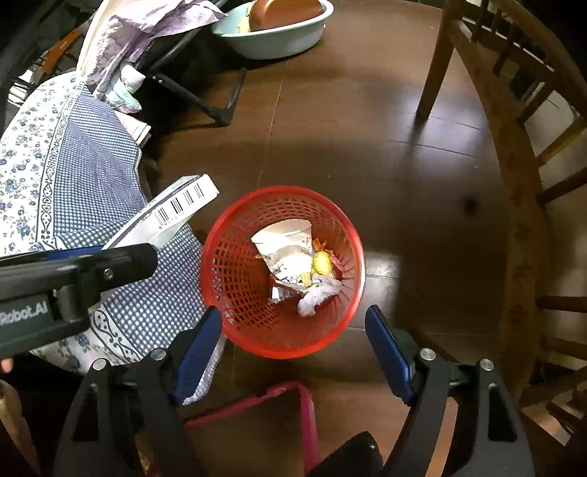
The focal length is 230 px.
(1) What's the extra depth of the dark wooden floor at (x=367, y=121) beyond the yellow scrap at (x=323, y=264)?
Solution: ~83 mm
(2) What distance is the crushed white paper cup at (x=286, y=239) from the camera at?
Solution: ~327 mm
(3) How far does the box at (x=172, y=209) lie from the point of view of this shot?
Solution: ~106 mm
(4) In the actual world, the dark wooden floor at (x=367, y=121) is how far from the point at (x=416, y=189)?
Solution: ~196 mm
(5) Okay, the point at (x=188, y=104) versus the point at (x=451, y=162): which one's closer to the camera?
Solution: The point at (x=451, y=162)
(6) Measure the straight-line distance from the box at (x=172, y=209) to the crushed white paper cup at (x=286, y=239).
Solution: ~227 mm
